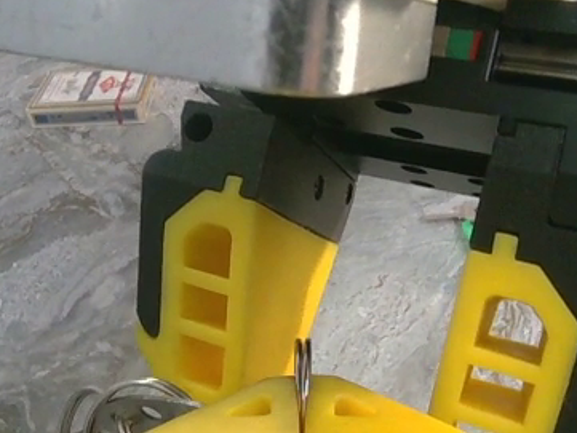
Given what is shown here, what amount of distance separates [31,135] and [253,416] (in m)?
0.441

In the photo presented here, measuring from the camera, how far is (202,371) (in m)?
0.132

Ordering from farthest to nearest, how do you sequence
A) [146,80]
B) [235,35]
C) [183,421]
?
[146,80] → [183,421] → [235,35]

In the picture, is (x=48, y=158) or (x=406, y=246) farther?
(x=48, y=158)

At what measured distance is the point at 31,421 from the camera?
292 millimetres

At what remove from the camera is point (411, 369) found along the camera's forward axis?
0.985 ft

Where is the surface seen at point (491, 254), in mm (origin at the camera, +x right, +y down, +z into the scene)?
(33, 6, 101)

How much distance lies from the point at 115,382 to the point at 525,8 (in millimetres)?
261

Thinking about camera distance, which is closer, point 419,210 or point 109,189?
point 419,210

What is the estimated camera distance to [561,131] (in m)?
0.097

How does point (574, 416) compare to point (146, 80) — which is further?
point (146, 80)

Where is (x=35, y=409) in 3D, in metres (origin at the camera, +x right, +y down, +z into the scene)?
(-0.118, 0.090, 0.296)

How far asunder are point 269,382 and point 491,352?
3.9 centimetres

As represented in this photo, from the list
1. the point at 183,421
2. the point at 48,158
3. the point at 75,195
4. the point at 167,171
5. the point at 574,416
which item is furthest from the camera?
the point at 48,158

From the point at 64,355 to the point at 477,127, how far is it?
270 millimetres

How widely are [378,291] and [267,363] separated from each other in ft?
0.685

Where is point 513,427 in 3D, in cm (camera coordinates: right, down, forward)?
(3.7, 3.5, 10.5)

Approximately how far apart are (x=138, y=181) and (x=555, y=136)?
35.2cm

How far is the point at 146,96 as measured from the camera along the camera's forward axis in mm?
472

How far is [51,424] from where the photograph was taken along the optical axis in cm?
29.0

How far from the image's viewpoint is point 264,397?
0.085 m

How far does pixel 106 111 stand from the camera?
46.6 centimetres

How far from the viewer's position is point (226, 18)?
0.056m
